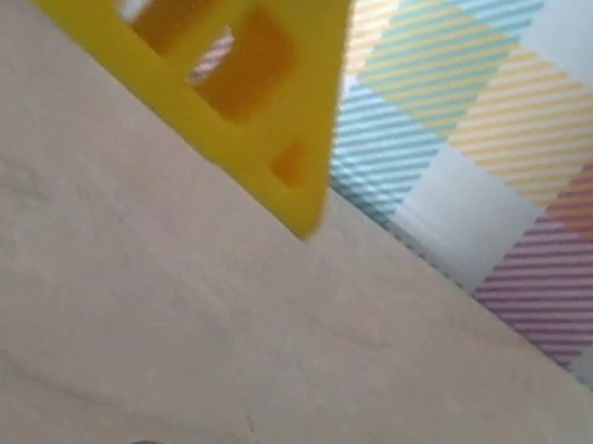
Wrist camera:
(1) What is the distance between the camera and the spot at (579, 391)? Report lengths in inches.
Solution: 21.6 inches.
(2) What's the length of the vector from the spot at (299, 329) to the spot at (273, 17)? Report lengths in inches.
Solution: 15.5 inches.
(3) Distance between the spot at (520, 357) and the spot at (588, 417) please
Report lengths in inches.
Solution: 2.3 inches.
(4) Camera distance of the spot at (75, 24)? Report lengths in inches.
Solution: 2.4 inches.
